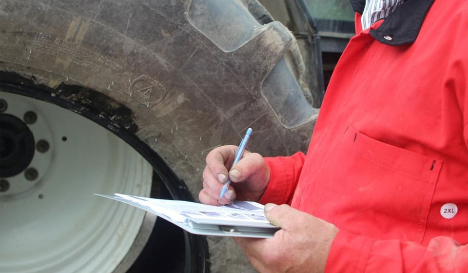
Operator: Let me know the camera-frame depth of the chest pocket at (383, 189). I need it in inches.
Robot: I'd say 48.3 inches.
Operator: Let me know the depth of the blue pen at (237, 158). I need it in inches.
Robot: I'd say 57.9 inches.
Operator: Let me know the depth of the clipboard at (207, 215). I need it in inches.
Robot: I'd say 47.3 inches.
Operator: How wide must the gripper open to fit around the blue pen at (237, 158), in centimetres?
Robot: roughly 1.1 centimetres
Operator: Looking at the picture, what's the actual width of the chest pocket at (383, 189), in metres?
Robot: That'd be about 0.156 metres.
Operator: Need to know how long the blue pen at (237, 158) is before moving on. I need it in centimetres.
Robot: Somewhere around 13.8 centimetres.
